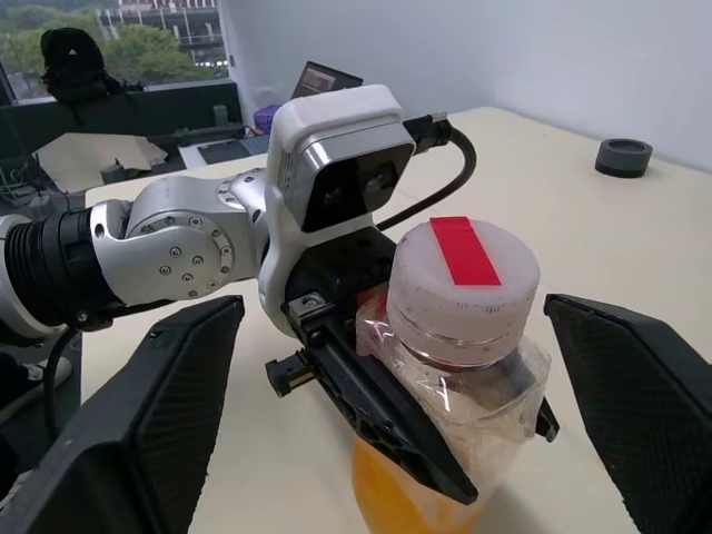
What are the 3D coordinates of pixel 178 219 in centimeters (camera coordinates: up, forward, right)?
(2.1, 19.7, -7.7)

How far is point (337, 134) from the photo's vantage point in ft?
0.440

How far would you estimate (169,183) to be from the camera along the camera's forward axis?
0.212 meters

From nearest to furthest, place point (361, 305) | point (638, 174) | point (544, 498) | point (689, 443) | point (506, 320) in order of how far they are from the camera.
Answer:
point (689, 443) < point (506, 320) < point (361, 305) < point (544, 498) < point (638, 174)

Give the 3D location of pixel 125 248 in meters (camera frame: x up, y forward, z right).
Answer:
(0.008, 0.196, -0.101)

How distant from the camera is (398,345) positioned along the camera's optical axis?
0.118 m

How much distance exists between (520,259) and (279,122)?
0.081m

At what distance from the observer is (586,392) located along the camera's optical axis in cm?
8.6

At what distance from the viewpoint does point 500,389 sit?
0.370 feet

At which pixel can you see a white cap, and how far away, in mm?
[437, 307], 99 mm

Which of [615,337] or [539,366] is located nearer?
[615,337]

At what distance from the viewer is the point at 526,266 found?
0.103 meters

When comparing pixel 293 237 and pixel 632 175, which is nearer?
pixel 293 237

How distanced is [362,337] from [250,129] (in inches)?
38.83

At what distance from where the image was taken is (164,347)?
7.2cm

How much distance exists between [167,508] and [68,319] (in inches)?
7.43

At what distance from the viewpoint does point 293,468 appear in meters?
0.246
